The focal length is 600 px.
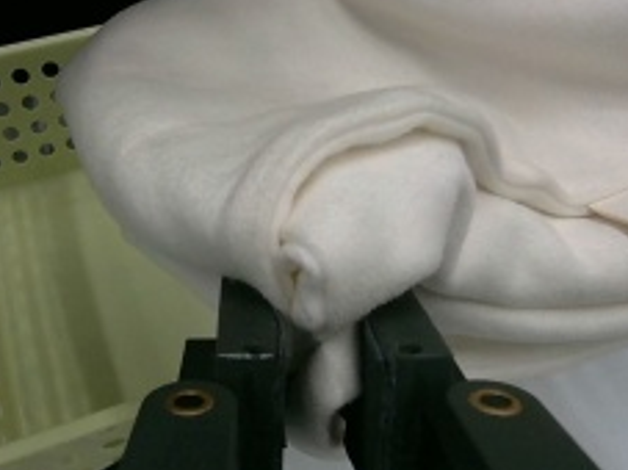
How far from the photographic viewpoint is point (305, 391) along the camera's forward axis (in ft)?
0.297

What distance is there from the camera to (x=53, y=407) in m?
0.249

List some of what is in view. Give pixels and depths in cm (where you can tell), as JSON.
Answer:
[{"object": "cloth", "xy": [504, 145]}, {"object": "basket", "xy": [4, 299], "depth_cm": 28.2}]

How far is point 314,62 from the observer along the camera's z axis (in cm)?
12.6

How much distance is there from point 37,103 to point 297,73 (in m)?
0.235

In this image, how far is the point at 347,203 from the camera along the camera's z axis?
0.292 feet

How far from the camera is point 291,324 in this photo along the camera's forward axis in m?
0.090

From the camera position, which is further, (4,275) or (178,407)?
(4,275)

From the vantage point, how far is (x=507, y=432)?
0.216 feet

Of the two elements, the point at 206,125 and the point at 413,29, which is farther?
the point at 413,29

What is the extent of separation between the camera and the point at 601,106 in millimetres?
132

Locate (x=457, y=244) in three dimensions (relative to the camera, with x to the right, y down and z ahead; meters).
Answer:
(0.022, 0.002, 0.097)

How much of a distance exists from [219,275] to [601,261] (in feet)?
0.209

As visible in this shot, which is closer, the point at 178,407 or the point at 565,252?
the point at 178,407

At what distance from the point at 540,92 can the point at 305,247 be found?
0.073 metres

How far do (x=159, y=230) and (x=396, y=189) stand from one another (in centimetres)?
4.0

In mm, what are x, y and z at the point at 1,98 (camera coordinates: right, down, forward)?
(-158, -70, 294)

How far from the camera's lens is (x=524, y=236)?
102 mm
